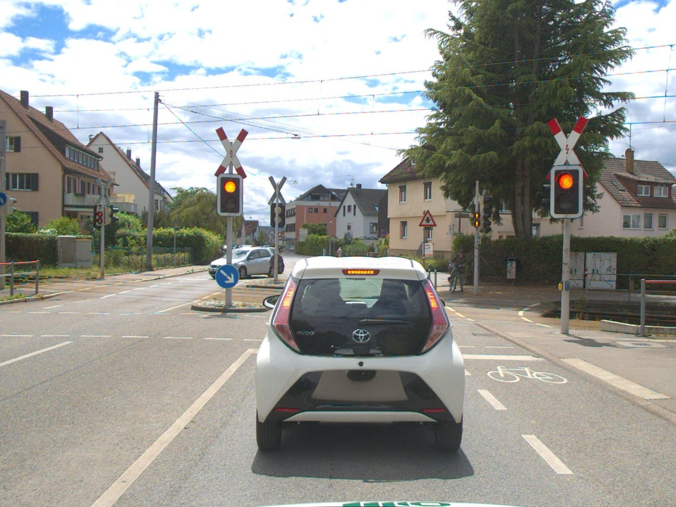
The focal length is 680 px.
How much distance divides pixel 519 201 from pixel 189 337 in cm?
1934

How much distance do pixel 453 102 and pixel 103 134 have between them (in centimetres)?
6150

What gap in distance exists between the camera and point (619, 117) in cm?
2474

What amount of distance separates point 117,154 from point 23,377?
76.5 metres

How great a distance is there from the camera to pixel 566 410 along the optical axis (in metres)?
6.72

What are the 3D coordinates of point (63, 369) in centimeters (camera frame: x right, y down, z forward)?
(-346, 140, 874)

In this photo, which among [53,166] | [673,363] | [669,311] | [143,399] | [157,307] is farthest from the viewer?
[53,166]

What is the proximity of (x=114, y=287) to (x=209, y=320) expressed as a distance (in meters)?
12.6

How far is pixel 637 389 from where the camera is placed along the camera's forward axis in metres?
7.75

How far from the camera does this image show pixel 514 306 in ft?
71.1

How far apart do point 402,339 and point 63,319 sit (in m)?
11.8

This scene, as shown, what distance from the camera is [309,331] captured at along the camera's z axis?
499cm

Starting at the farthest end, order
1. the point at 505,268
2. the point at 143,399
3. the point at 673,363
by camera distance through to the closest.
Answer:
the point at 505,268 → the point at 673,363 → the point at 143,399

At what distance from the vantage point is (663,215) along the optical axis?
5978 centimetres

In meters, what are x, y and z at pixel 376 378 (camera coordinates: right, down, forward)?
(0.29, 0.89, 5.07)

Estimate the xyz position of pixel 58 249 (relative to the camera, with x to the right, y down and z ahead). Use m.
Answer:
(-13.60, -0.17, 33.79)

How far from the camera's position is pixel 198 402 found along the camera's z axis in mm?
6776

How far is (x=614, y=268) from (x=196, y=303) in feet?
52.2

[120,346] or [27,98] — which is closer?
[120,346]

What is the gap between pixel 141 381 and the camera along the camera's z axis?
26.1 feet

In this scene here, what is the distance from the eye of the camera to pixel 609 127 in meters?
25.3

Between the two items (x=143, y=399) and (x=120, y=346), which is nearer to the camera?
(x=143, y=399)

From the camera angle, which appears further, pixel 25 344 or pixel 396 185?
pixel 396 185
